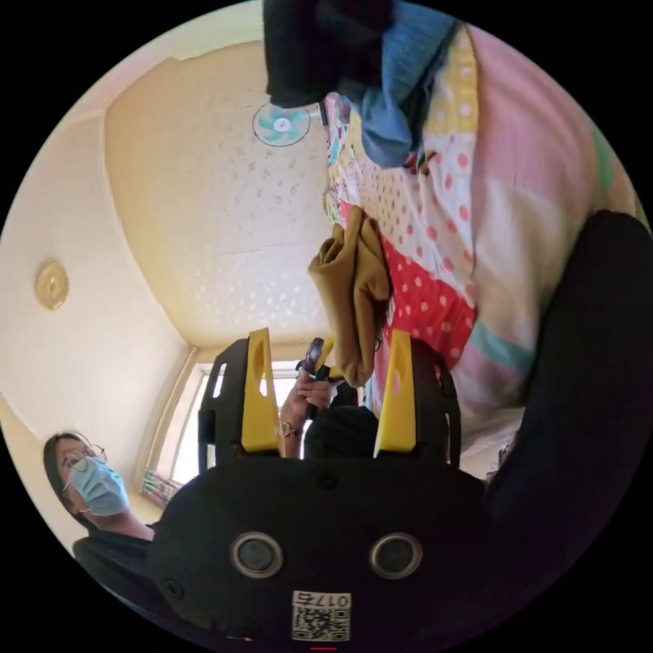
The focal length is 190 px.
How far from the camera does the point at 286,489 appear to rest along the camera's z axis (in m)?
0.041

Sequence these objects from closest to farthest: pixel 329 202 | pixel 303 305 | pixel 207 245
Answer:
pixel 329 202
pixel 207 245
pixel 303 305

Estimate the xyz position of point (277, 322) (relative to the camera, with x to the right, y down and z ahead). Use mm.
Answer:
(-617, -125, 2281)

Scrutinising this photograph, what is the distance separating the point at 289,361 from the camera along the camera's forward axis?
2367mm

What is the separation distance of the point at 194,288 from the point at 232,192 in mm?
1187

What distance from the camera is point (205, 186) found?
1.132 meters

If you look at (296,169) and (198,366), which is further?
(198,366)

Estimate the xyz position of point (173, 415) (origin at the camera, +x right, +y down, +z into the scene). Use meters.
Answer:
(-2.044, 1.096, 1.888)

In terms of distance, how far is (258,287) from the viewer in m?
1.912

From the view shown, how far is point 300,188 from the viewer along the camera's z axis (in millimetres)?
1236

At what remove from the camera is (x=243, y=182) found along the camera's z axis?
45.93 inches

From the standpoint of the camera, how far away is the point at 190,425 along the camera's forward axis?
203.2 cm

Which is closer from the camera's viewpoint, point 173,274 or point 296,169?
point 296,169

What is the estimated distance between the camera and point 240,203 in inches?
50.81

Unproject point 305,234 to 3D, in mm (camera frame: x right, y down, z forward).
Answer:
(-196, -858, 1531)

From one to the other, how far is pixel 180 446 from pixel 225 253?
248.6 centimetres

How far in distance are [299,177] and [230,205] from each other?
2.065 feet

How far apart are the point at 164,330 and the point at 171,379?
722 mm

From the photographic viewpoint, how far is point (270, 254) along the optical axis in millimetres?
1655

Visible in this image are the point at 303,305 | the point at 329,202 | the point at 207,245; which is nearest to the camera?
the point at 329,202

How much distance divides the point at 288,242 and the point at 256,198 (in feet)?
1.565

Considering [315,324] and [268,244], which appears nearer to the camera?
[268,244]

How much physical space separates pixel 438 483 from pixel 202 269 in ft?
7.423
